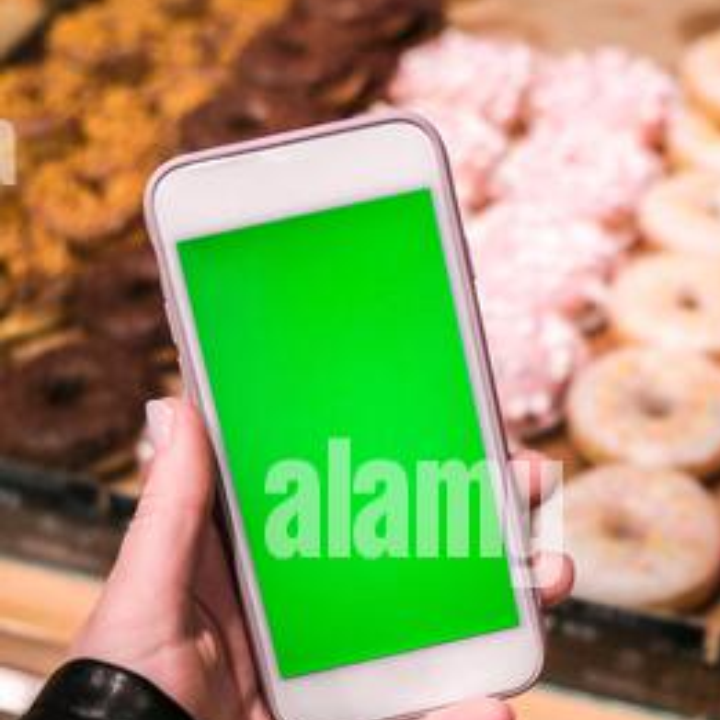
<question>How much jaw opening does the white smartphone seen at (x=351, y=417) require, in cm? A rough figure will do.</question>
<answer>6 centimeters</answer>
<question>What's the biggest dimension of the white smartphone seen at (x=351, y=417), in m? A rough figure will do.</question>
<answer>My estimate is 0.14 meters.</answer>
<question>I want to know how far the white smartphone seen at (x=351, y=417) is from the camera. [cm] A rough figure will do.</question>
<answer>The white smartphone seen at (x=351, y=417) sits about 48 centimeters away.</answer>
